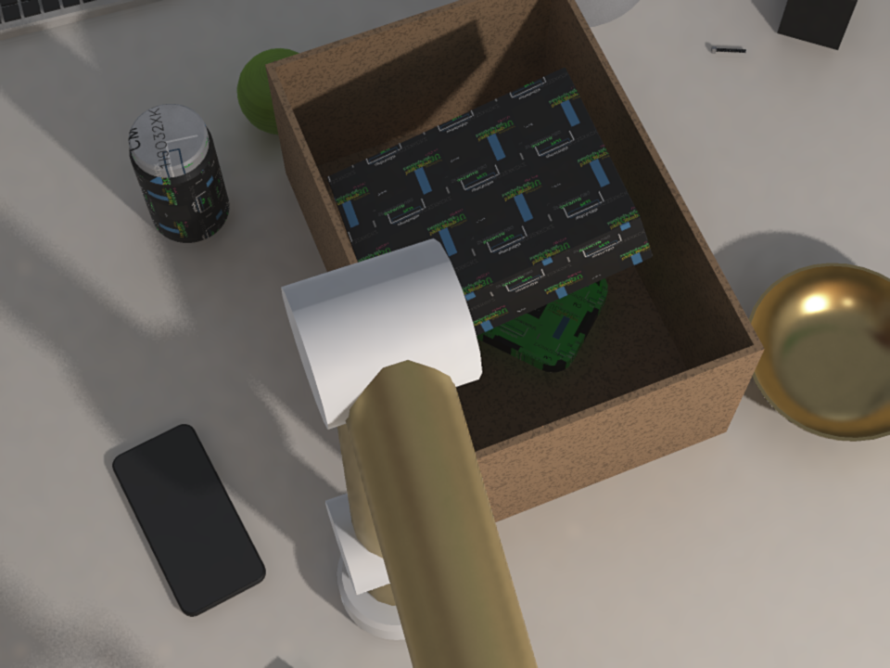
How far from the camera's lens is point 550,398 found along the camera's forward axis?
1.28 m

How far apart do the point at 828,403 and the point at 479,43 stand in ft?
1.41

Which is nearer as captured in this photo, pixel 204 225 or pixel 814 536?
pixel 814 536

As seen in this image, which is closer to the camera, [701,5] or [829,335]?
[829,335]

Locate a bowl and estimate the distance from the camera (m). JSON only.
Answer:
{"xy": [827, 350], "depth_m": 1.296}

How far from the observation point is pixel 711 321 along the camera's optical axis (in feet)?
3.90

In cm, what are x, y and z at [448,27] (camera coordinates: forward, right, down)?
(126.7, 0.3, -25.9)

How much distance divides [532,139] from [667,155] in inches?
10.30

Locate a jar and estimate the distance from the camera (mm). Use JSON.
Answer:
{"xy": [179, 173], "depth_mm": 1240}

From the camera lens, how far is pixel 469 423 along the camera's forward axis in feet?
4.17

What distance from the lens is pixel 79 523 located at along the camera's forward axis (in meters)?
1.24

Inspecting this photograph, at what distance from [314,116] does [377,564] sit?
0.44m

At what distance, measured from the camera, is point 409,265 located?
27.65 inches

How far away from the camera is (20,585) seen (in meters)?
1.21

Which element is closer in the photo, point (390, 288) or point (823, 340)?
point (390, 288)

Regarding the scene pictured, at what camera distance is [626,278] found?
1.33m

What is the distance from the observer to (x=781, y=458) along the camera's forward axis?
1259 mm

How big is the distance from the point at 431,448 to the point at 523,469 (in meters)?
0.47

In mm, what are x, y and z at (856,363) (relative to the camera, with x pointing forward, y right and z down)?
(1291, 354, 25)
